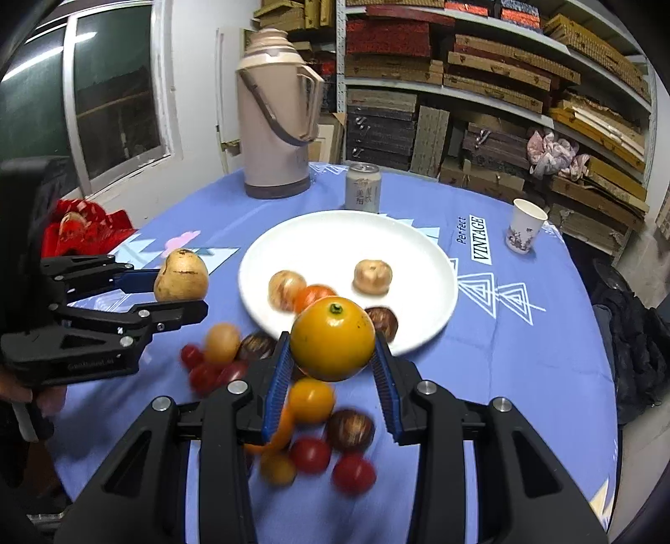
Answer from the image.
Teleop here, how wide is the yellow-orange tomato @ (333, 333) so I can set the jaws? Around 1.4 in.
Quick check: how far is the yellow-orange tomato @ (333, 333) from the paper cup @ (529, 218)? Around 16.7 in.
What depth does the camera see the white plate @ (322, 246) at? Around 14.6 in.
